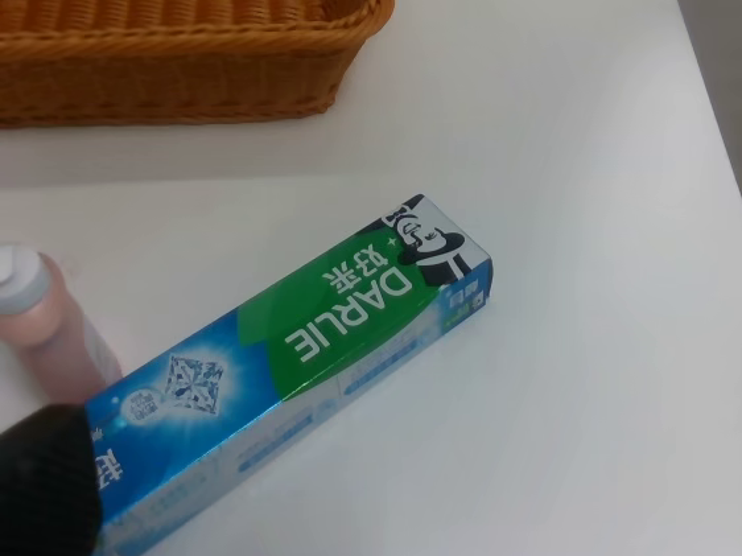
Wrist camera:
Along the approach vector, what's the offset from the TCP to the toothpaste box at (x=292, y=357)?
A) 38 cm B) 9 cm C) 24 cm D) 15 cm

C) 24 cm

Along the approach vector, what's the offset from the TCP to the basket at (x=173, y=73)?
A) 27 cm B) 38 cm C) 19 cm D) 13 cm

B) 38 cm

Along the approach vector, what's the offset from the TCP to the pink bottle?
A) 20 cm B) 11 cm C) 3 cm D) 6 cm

A) 20 cm

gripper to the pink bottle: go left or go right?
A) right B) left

B) left

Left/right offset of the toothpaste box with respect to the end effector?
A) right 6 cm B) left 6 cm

B) left 6 cm

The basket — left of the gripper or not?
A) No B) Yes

B) Yes

